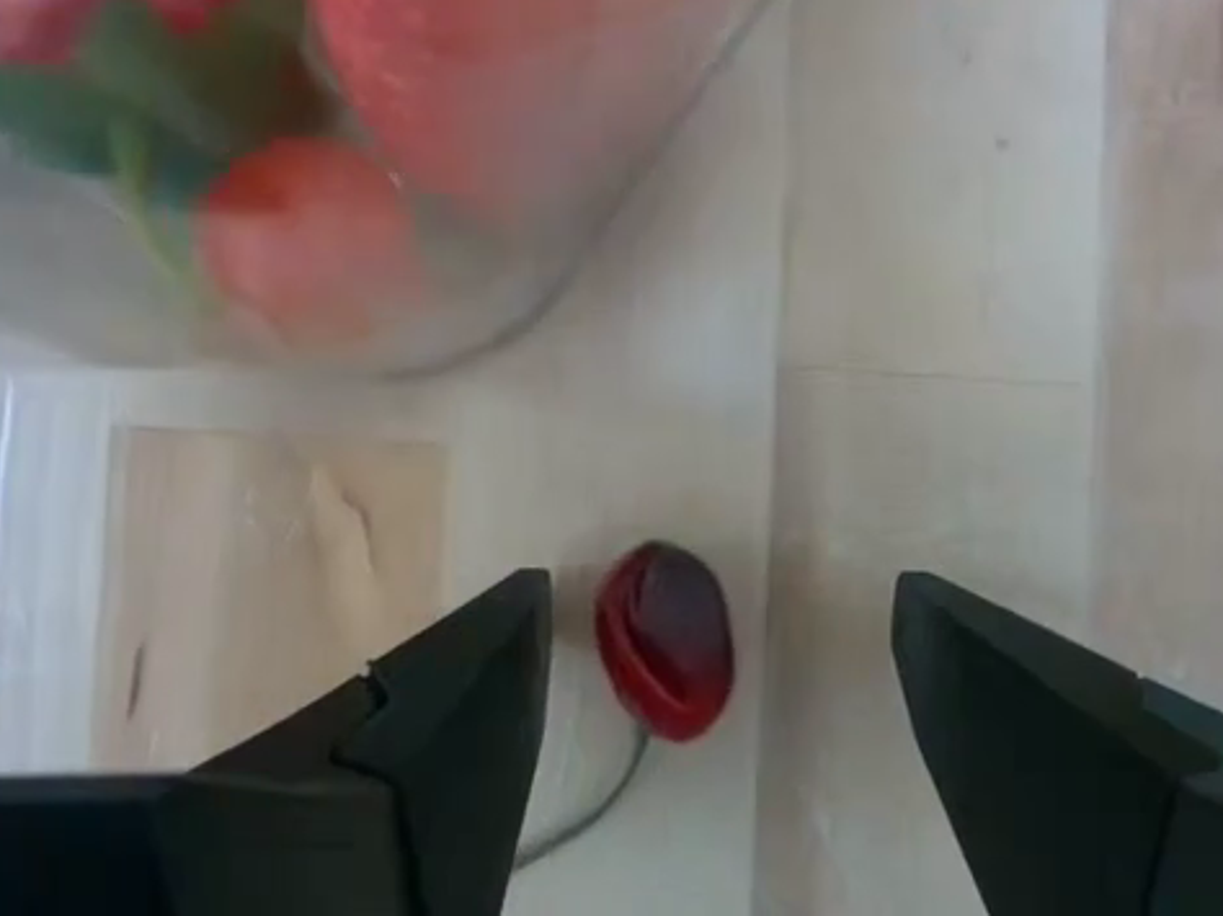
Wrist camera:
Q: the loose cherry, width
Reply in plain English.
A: 1.6 cm, roughly.
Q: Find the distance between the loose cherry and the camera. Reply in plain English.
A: 9.8 cm or so.
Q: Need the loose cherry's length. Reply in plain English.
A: It measures roughly 2.4 cm.
